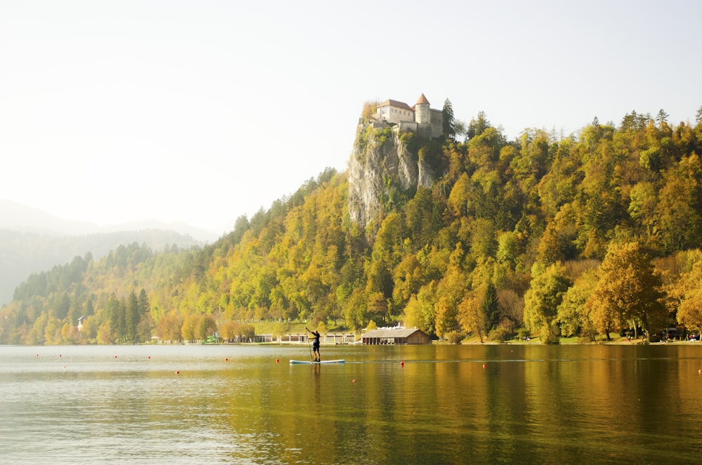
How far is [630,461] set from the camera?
23.6 metres

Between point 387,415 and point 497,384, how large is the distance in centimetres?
1705

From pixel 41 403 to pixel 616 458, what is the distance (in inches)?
1475

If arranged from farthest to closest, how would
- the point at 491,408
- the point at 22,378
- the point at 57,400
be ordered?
the point at 22,378 > the point at 57,400 > the point at 491,408

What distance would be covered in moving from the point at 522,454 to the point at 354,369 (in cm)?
4796

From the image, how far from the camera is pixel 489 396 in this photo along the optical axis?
4181 cm

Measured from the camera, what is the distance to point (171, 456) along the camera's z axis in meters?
26.2

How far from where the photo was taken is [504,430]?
29.6 meters

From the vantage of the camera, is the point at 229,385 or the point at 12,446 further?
the point at 229,385

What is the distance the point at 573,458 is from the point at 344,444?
8505 millimetres

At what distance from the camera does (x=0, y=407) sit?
45469 mm

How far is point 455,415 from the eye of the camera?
34031mm

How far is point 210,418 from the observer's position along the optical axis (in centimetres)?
3581

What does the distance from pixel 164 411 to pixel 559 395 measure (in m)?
23.0

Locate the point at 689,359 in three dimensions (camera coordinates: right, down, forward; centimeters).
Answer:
(3610, 1353, 7544)

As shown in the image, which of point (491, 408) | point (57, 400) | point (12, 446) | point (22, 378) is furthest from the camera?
point (22, 378)

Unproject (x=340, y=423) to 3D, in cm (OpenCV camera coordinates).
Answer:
(-47, 884, 3262)

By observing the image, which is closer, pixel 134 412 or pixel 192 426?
pixel 192 426

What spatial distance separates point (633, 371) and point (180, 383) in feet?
126

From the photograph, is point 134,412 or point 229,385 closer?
point 134,412

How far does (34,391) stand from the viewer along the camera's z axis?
5741 centimetres

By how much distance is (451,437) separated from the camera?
28141 millimetres

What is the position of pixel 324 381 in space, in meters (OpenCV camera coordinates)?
(-2.10, 11.91, 56.38)
